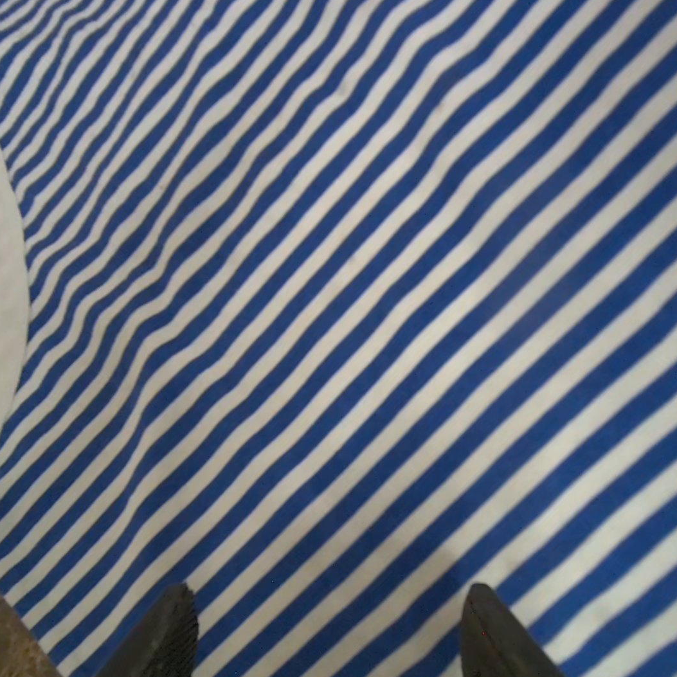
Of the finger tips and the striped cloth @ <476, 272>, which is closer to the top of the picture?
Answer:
the striped cloth @ <476, 272>
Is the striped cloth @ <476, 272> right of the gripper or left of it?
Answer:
right
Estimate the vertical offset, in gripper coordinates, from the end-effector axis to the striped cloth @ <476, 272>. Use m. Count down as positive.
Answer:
-0.057
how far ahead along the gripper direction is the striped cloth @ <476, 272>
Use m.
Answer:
0.046
